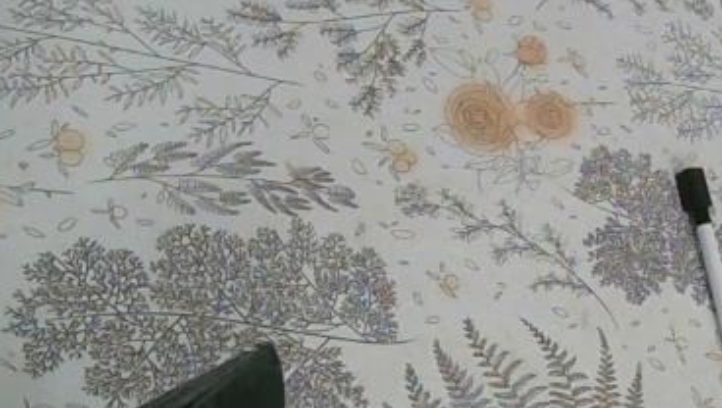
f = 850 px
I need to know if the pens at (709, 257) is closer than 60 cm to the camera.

yes

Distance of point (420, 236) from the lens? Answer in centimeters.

40.8 cm

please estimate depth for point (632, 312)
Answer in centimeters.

42.1 cm

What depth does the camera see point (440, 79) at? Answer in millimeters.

443 mm

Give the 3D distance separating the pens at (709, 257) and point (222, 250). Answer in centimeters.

25.4 cm

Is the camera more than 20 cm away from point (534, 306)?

yes

